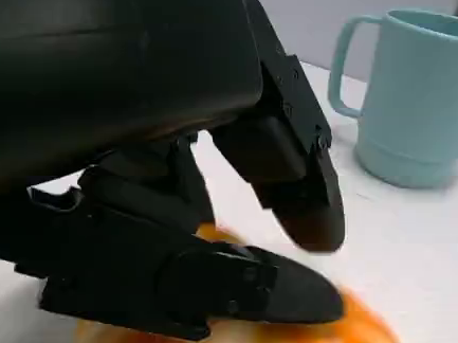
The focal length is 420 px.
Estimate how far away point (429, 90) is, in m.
0.245
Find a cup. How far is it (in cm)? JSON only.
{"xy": [440, 64], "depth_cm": 23.3}
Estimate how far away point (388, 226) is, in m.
0.243
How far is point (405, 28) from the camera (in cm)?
23.6
